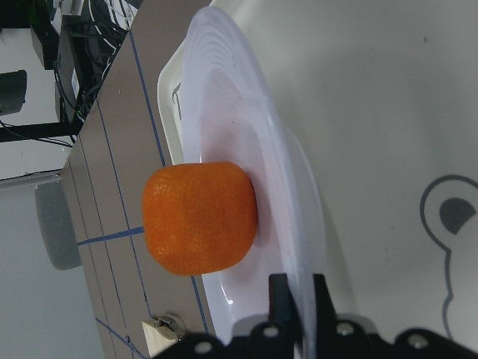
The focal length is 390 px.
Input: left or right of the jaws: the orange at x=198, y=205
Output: left
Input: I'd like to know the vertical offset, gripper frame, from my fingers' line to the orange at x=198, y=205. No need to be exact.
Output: up by 2 cm
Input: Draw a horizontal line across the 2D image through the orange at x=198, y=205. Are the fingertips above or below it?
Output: below
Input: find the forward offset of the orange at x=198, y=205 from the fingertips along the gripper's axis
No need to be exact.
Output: 7 cm
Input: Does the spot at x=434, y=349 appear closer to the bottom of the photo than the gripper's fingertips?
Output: yes
